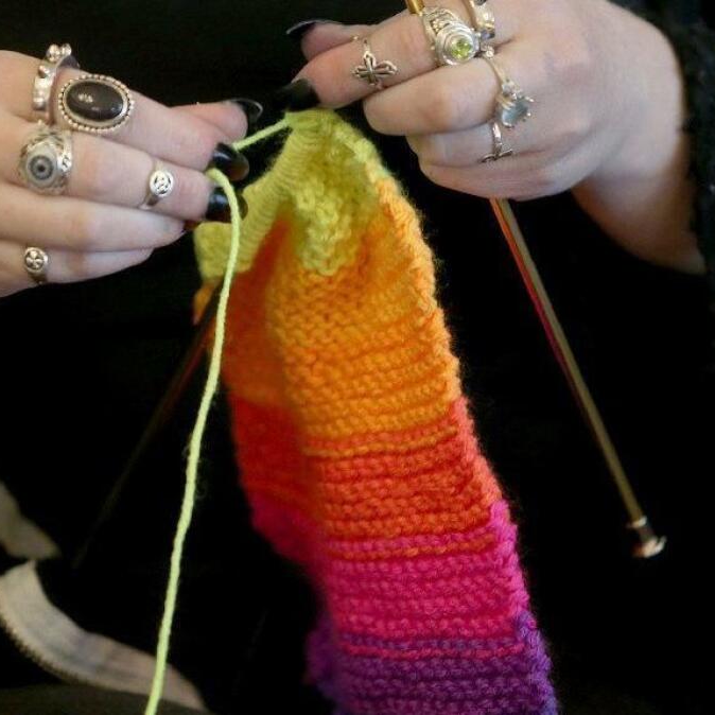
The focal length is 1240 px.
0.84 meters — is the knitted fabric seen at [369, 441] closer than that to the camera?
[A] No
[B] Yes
B
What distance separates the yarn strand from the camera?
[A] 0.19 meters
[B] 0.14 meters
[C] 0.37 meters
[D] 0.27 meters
C
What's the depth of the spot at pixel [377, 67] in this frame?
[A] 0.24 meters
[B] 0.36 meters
B
